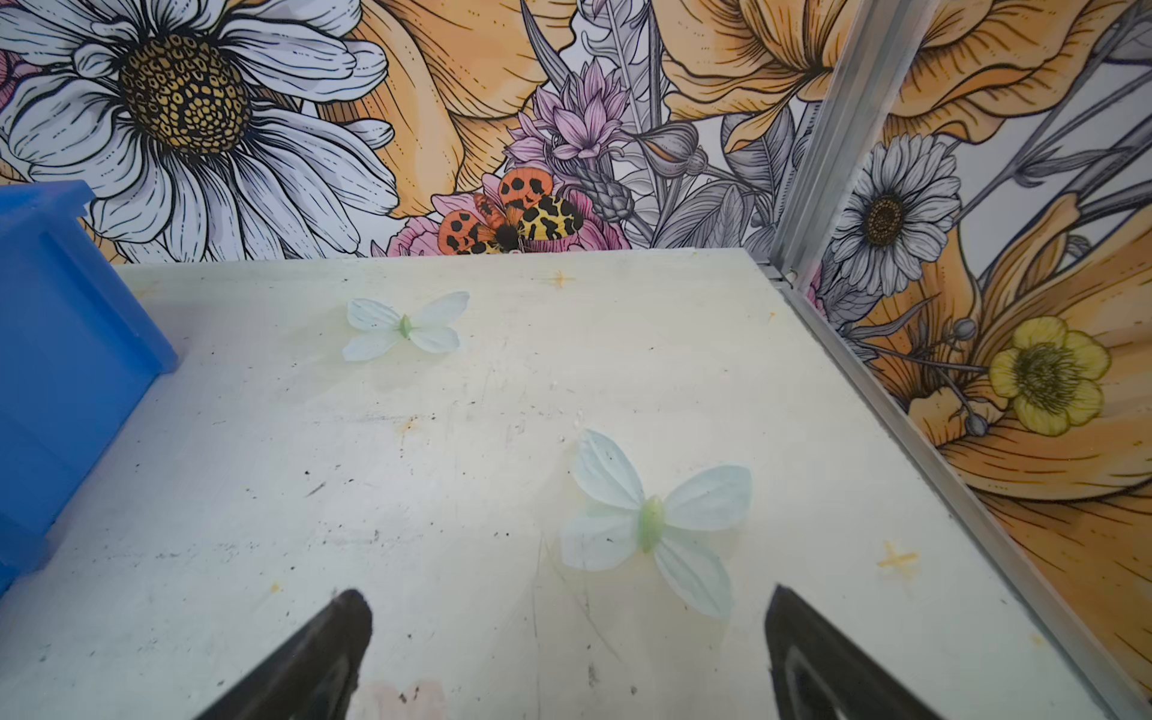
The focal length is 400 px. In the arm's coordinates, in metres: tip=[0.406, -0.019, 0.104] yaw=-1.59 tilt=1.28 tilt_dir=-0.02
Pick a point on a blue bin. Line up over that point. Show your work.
Blue bin: pixel (86, 351)
Going straight down, the gripper lands at: (561, 700)
Offset right in the image ≈ -0.279 m
Offset up in the image ≈ 0.153 m
Image right, in the arm's axes = (cos(yaw), sin(yaw)) = (cos(-1.59), sin(-1.59)) = (-0.019, -1.000)
Image up, in the arm's axes = (-sin(yaw), cos(yaw)) = (1.000, -0.019)
Move = offset right × image right + offset up × image up = -0.279 × (-0.019, -1.000) + 0.153 × (1.000, -0.019) = (0.158, 0.276) m
Target = tip + move = (0.406, -0.019) + (0.158, 0.276) = (0.564, 0.257) m
Distance to move = √(0.158² + 0.276²) = 0.318 m
Lined up to begin with (within 0.02 m)? 0.318 ≥ 0.02, so no
